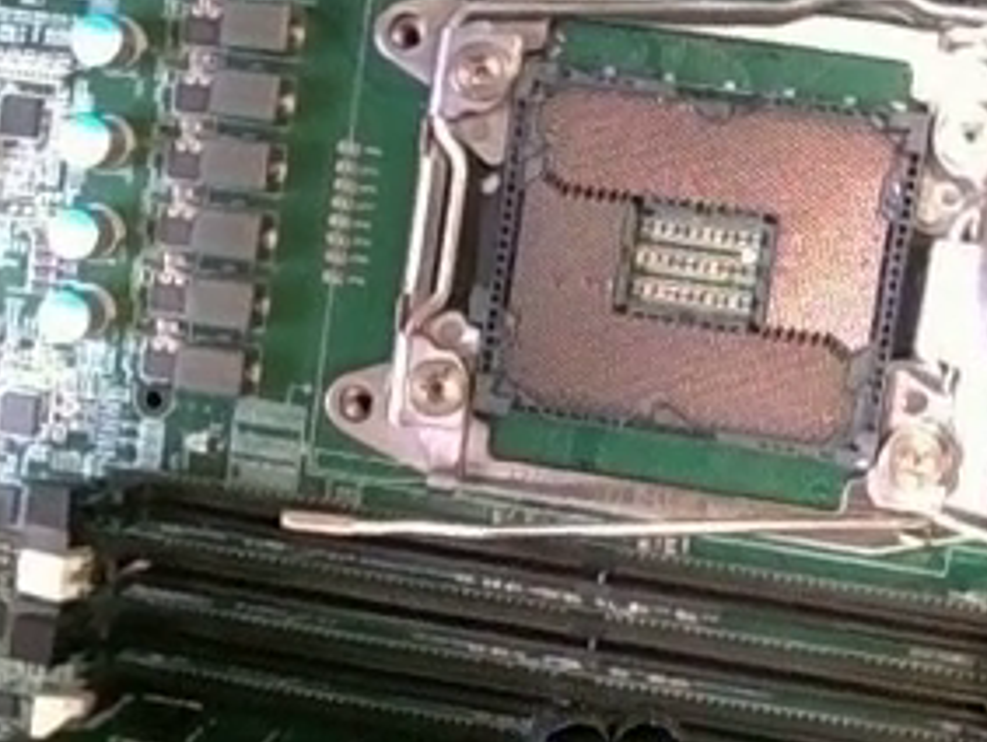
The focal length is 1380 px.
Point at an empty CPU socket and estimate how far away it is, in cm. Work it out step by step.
Location: (677, 264)
Opposite edges: (496, 233), (898, 294)
Size in the image = √((898 - 496)² + (294 - 233)²) = 407 px
True size ≈ 5.8 cm
Distance from the camera = focal length · true size / size in the image = 1380 · 5.8 / 407 = 19.7 cm
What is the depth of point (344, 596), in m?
0.207
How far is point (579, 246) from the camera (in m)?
0.201
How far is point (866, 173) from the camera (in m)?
0.196
